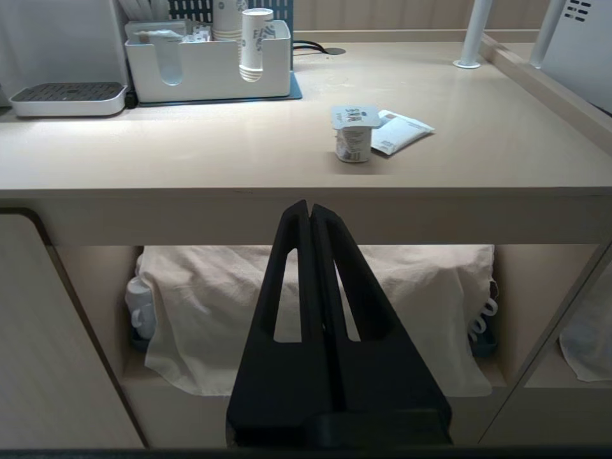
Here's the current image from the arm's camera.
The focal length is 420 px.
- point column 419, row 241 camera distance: 593 millimeters
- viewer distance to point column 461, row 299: 833 millimeters
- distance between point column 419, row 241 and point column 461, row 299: 305 millimeters
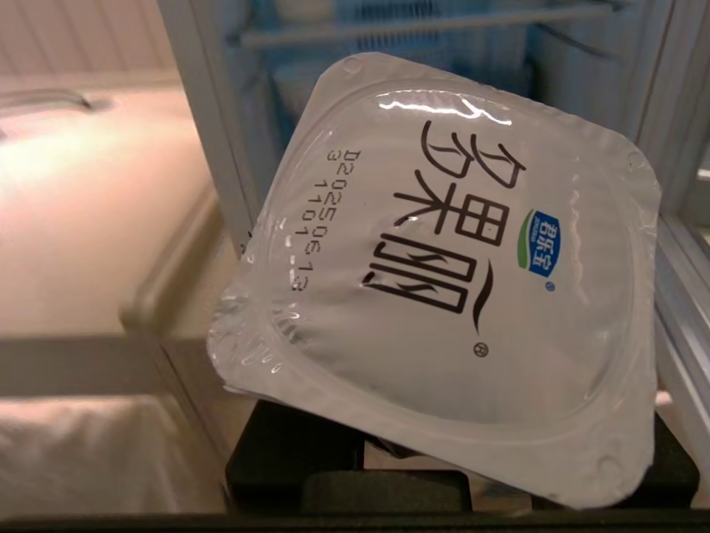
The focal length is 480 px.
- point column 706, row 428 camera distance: 251 millimeters
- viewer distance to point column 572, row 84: 445 millimeters
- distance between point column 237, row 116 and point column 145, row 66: 747 millimeters
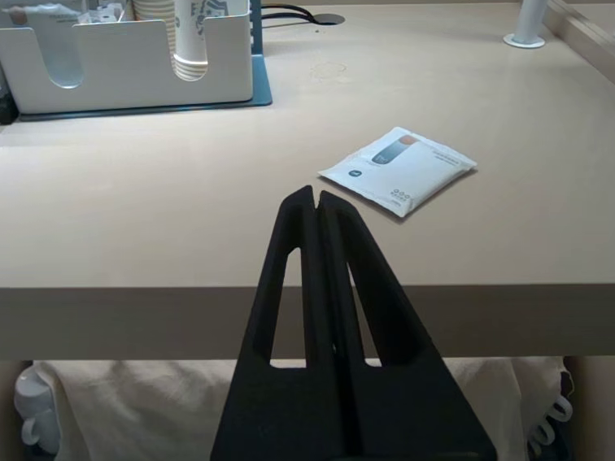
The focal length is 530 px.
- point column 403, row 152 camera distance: 535 millimeters
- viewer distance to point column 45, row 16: 539 millimeters
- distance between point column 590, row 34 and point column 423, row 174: 428 millimeters
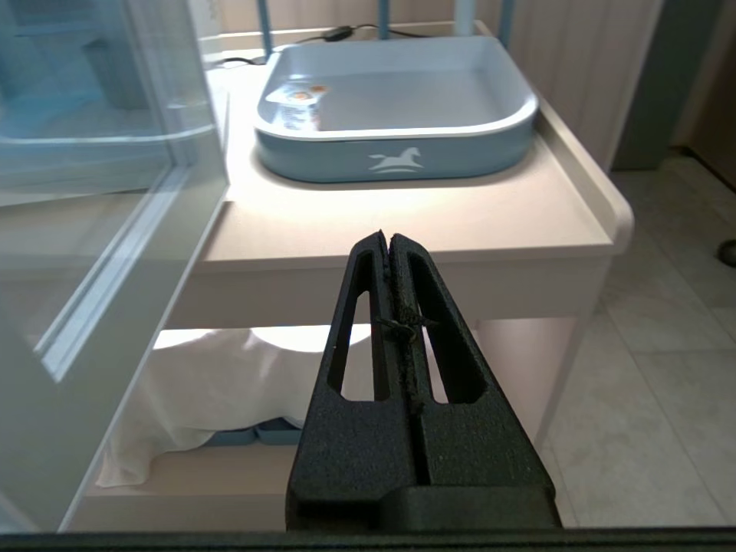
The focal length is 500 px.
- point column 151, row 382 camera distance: 742 millimeters
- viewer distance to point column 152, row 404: 767 millimeters
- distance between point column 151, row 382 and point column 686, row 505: 1213 millimeters
